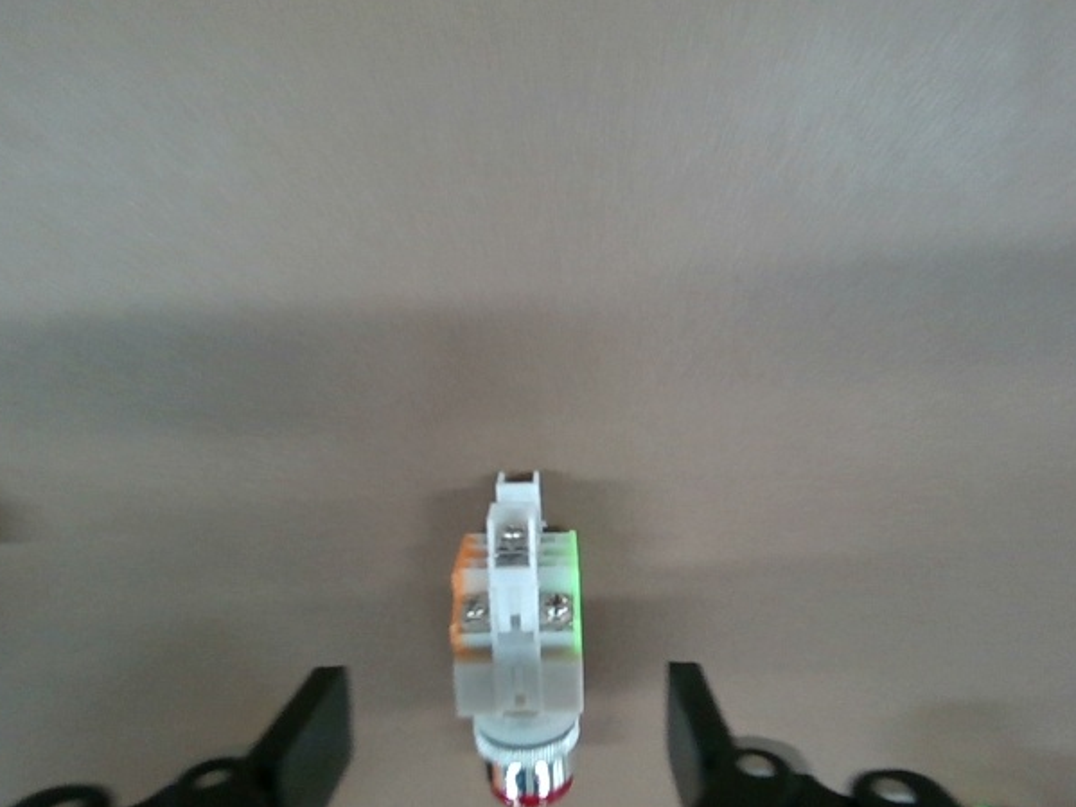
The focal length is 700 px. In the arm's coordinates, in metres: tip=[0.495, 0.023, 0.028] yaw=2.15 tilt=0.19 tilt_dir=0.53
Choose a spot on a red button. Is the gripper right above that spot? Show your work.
Red button: pixel (523, 620)
Spot straight below the gripper: (509, 693)
Gap right in the image ≈ 0.003 m
Gap up in the image ≈ 0.022 m
Image right, in the arm's axes = (cos(yaw), sin(yaw)) = (cos(2.15), sin(2.15)) = (-0.547, 0.837)
Image up, in the arm's axes = (-sin(yaw), cos(yaw)) = (-0.837, -0.547)
Move = gap right × image right + gap up × image up = 0.003 × (-0.547, 0.837) + 0.022 × (-0.837, -0.547) = (-0.020, -0.010) m
Goal = tip + move = (0.495, 0.023) + (-0.020, -0.010) = (0.475, 0.013) m
Distance to move = √((-0.020)² + (-0.010)²) = 0.022 m
Lined up (within 0.02 m)? 0.022 ≥ 0.02, so no
